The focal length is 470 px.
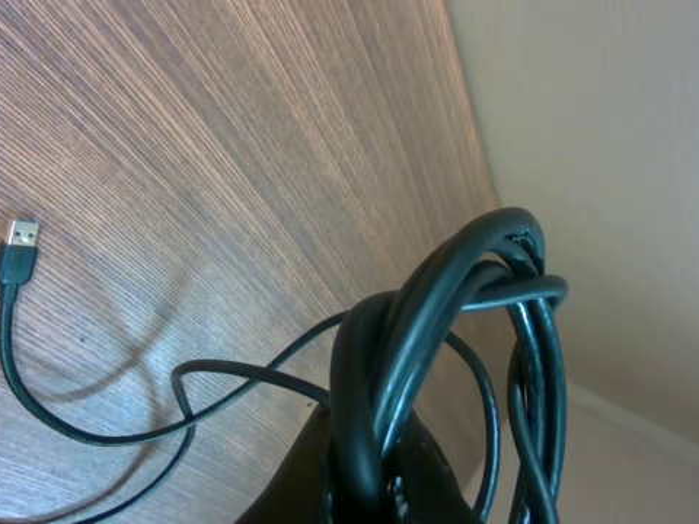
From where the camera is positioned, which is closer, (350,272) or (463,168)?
(350,272)

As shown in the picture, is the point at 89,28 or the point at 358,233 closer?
the point at 89,28

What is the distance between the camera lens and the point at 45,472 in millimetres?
279

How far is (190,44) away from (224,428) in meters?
0.270

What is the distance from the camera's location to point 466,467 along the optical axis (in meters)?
0.767

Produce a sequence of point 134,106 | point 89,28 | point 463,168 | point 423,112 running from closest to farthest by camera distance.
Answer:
point 89,28
point 134,106
point 423,112
point 463,168

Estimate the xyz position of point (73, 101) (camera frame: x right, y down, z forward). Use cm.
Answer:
(-13.3, -7.8, 23.2)

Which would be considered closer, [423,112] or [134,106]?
[134,106]

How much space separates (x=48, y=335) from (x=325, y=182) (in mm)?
203

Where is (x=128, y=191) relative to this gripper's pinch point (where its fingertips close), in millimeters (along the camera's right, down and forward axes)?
(-124, -73, 168)

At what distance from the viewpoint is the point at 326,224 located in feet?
1.234

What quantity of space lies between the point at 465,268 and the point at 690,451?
84.5 centimetres

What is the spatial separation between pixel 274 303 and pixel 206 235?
84 millimetres

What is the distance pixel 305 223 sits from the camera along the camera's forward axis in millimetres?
360

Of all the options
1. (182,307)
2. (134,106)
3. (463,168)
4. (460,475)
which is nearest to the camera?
(134,106)

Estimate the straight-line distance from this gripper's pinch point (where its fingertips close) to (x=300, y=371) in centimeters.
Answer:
32.1

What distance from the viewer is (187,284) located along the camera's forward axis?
0.306 meters

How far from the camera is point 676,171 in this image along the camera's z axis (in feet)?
1.233

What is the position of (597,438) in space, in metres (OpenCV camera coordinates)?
(0.413, 0.294, 0.763)

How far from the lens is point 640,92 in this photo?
1.132 ft

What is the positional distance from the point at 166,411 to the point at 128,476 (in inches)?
1.92

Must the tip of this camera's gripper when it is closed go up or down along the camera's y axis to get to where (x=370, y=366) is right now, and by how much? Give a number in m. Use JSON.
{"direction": "up", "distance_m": 0.017}

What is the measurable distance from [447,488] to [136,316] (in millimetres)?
266

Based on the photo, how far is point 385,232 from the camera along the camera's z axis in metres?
0.429

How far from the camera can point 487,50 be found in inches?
15.96

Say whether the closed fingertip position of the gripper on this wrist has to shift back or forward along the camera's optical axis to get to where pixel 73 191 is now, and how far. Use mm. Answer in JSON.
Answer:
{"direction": "forward", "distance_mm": 148}

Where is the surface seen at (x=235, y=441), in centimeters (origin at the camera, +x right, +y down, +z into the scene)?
(-9.1, 14.4, 37.9)
